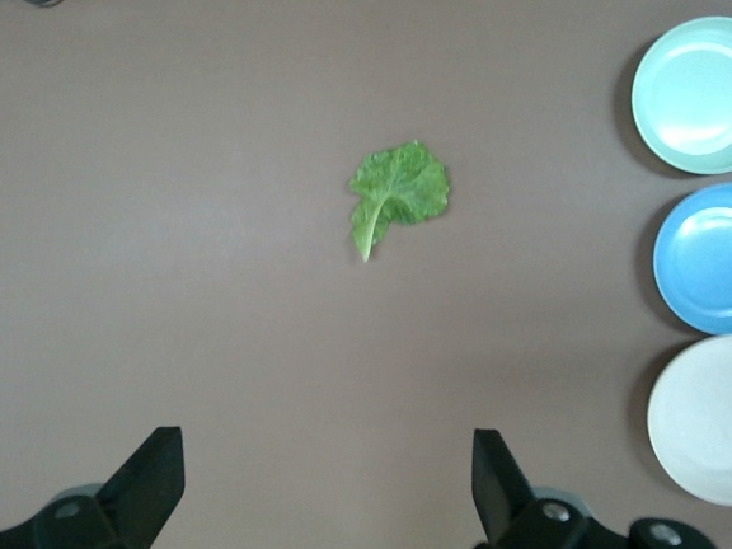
the spot at column 62, row 486 camera depth = 714 mm
Distance (the spot at column 118, row 40, the spot at column 90, row 179) = 202 mm
camera proximity the spot at column 418, row 178 vs the spot at column 511, row 535 = the spot at column 511, row 535
the spot at column 339, row 303 distance from the spot at column 122, row 78 = 444 mm
the spot at column 339, row 303 depth value = 688 mm
depth of the spot at column 90, row 179 = 695 mm
